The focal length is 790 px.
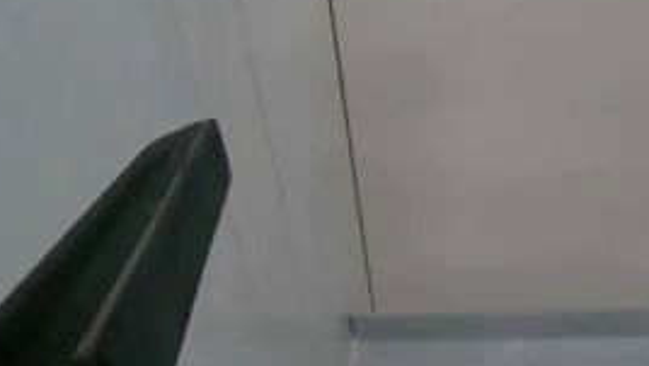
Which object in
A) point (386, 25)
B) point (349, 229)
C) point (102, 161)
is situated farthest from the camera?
point (349, 229)

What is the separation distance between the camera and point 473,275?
30.15 inches

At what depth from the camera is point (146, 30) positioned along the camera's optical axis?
0.334 meters

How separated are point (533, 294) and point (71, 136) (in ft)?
1.934

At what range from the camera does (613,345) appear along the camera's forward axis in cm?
87.7

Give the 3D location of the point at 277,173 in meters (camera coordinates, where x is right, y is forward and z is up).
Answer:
(-0.029, 0.563, 0.007)

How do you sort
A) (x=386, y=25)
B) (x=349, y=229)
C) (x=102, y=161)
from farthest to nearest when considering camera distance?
(x=349, y=229)
(x=386, y=25)
(x=102, y=161)

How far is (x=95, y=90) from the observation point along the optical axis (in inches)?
11.65

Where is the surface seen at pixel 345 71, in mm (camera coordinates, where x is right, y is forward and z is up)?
(19, 619, 87)

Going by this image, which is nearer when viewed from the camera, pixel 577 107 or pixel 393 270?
pixel 577 107

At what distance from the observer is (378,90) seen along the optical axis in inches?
24.80

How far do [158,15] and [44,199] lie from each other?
10.8 cm

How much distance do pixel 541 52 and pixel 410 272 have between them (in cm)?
27.7

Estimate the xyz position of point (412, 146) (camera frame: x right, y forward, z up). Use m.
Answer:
(0.077, 0.665, 0.031)

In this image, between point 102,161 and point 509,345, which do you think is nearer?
point 102,161

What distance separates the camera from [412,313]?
818 mm

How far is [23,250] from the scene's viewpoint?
25.8 centimetres

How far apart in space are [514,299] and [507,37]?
0.308 metres

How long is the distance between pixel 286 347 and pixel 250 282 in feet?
0.360

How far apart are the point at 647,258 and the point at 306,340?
33.7 cm

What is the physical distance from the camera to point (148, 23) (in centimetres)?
33.7

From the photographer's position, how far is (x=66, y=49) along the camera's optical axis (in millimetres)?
277
